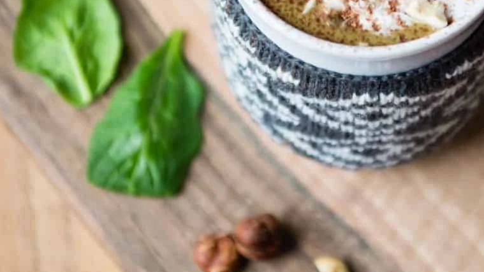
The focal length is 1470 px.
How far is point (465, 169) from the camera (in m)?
0.494
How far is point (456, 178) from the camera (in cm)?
49.3
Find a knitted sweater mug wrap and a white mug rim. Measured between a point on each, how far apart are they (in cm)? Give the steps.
Knitted sweater mug wrap: pixel (346, 97), depth ≈ 41.4 cm
White mug rim: pixel (353, 49), depth ≈ 39.3 cm
Gap in the image plane ≈ 1.5 cm
Depth gap = 41.4 − 39.3 = 2.1 cm
Distance = √(gap in the image plane² + depth gap²) = √(1.5² + 2.1²) = 2.6 cm
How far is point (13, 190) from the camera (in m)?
0.501
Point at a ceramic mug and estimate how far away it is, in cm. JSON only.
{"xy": [303, 62], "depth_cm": 41.1}
